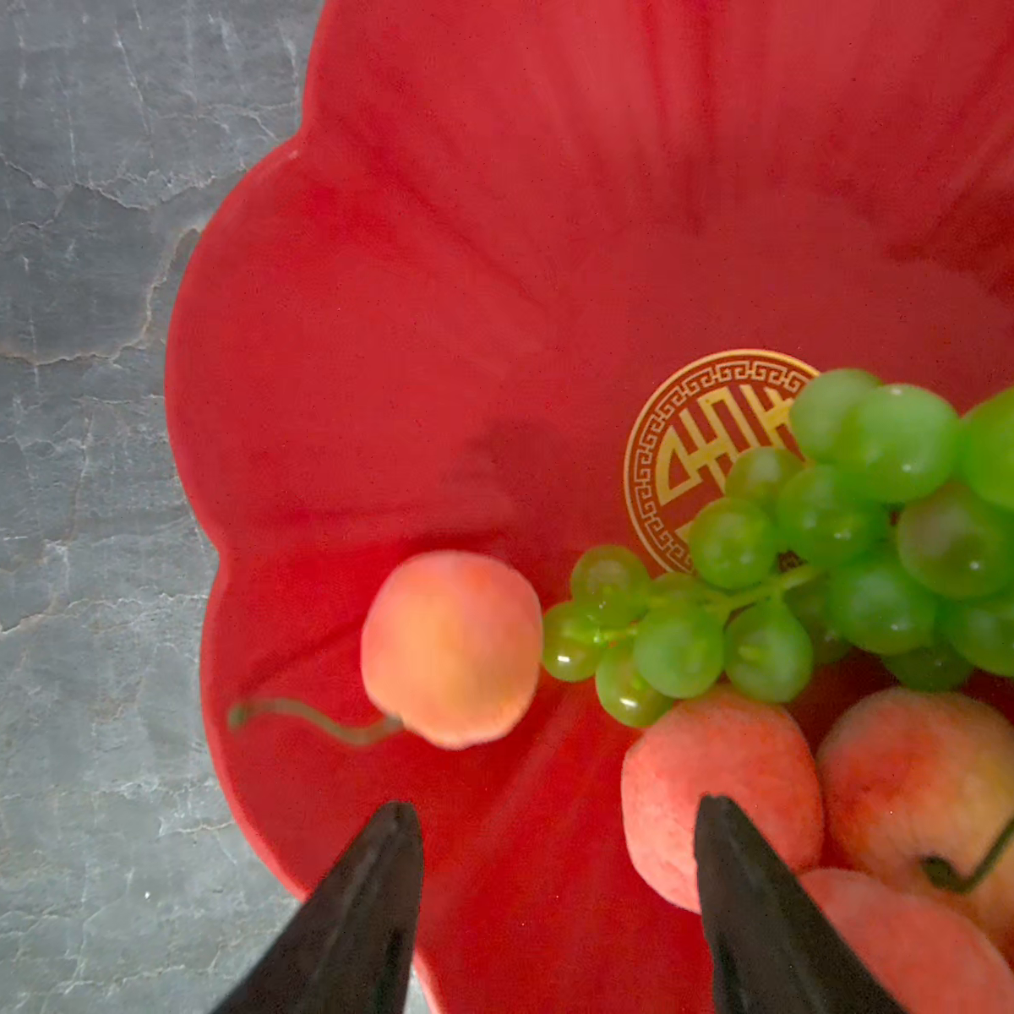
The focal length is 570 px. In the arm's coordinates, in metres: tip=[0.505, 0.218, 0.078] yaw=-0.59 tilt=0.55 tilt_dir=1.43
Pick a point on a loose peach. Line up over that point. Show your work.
Loose peach: pixel (452, 649)
Spot straight below the gripper: (603, 715)
Error right in the picture ≈ -0.027 m
Error up in the picture ≈ 0.023 m
Picture right, in the arm's axes = (cos(yaw), sin(yaw)) = (cos(-0.59), sin(-0.59)) = (0.831, -0.556)
Picture up, in the arm's axes = (-sin(yaw), cos(yaw)) = (0.556, 0.831)
Move = error right * picture right + error up * picture up = -0.027 * (0.831, -0.556) + 0.023 * (0.556, 0.831) = (-0.010, 0.034) m
New position = tip + move = (0.505, 0.218) + (-0.010, 0.034) = (0.495, 0.252) m
Length of the move = sqrt((-0.010)^2 + 0.034^2) = 0.035 m
Already lined up (within 0.02 m)? 0.035 >= 0.02, so no
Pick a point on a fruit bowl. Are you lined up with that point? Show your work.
Fruit bowl: pixel (463, 263)
Spot straight below the gripper: (603, 715)
Error right in the picture ≈ -0.034 m
Error up in the picture ≈ 0.111 m
Picture right, in the arm's axes = (cos(yaw), sin(yaw)) = (cos(-0.59), sin(-0.59)) = (0.831, -0.556)
Picture up, in the arm's axes = (-sin(yaw), cos(yaw)) = (0.556, 0.831)
Move = error right * picture right + error up * picture up = -0.034 * (0.831, -0.556) + 0.111 * (0.556, 0.831) = (0.033, 0.111) m
New position = tip + move = (0.505, 0.218) + (0.033, 0.111) = (0.538, 0.329) m
Length of the move = sqrt(0.033^2 + 0.111^2) = 0.116 m
Lined up (within 0.02 m)? 0.116 >= 0.02, so no
